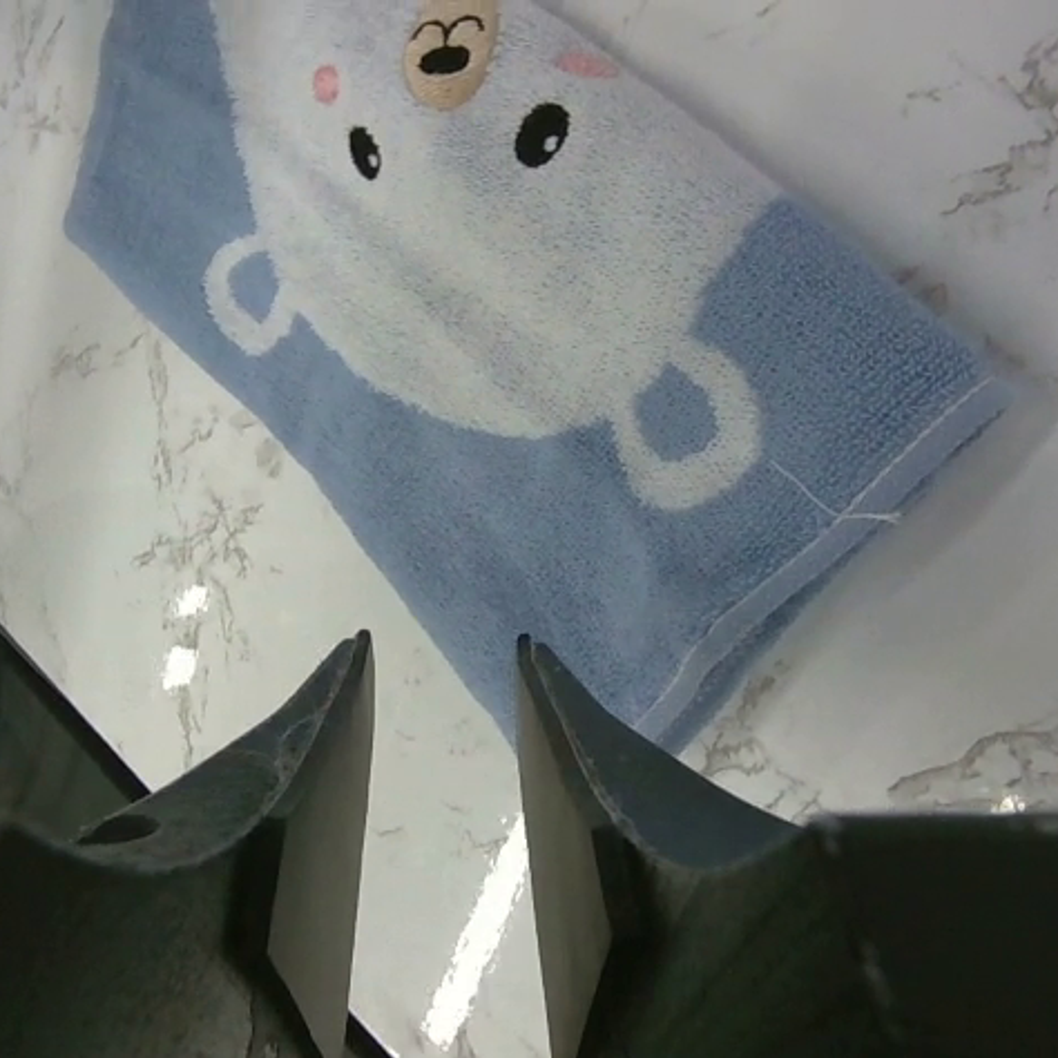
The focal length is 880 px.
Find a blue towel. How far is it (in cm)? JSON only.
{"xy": [603, 396], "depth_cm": 19.5}
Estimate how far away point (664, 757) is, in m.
0.094
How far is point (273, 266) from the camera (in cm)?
25.3
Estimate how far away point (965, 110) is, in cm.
16.0
